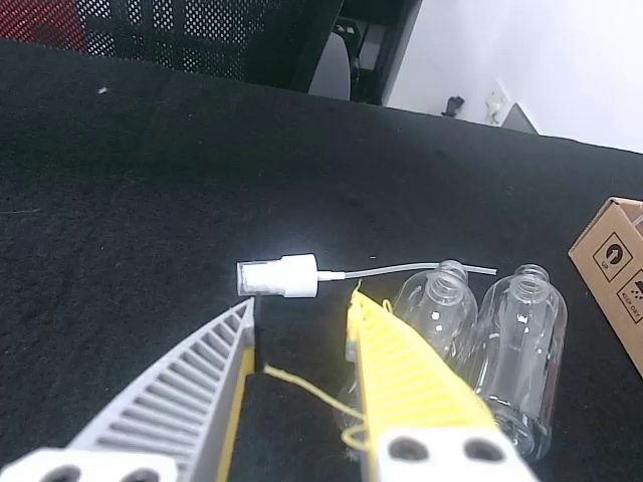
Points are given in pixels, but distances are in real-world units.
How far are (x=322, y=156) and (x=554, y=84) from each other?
54.77 inches

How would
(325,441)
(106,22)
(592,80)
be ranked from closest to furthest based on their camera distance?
(325,441) < (106,22) < (592,80)

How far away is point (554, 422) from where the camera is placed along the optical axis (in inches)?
9.25

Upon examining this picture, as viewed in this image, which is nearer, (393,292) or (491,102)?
(393,292)

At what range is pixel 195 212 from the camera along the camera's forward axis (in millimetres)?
286

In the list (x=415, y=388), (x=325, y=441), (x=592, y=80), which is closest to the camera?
(x=415, y=388)

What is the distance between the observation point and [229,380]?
0.342 ft

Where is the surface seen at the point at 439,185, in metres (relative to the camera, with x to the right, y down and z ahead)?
(0.103, -0.040, 0.367)

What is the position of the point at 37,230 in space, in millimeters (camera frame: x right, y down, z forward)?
(-150, -2, 252)

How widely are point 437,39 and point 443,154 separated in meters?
1.80

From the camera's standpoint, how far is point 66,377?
199 millimetres

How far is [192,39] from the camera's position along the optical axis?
20.49 inches

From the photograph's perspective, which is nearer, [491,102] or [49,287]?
[49,287]

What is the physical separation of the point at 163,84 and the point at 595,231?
350mm

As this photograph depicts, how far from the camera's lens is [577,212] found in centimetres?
37.8

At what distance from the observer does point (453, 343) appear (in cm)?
21.4

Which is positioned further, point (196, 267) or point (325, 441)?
point (196, 267)

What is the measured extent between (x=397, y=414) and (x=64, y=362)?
0.17 metres

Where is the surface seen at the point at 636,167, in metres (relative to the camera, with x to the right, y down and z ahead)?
(0.325, -0.068, 0.456)

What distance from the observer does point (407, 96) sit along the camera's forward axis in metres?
2.18

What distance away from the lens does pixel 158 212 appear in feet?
0.92

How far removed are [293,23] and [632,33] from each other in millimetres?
1104

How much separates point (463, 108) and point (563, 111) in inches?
27.90
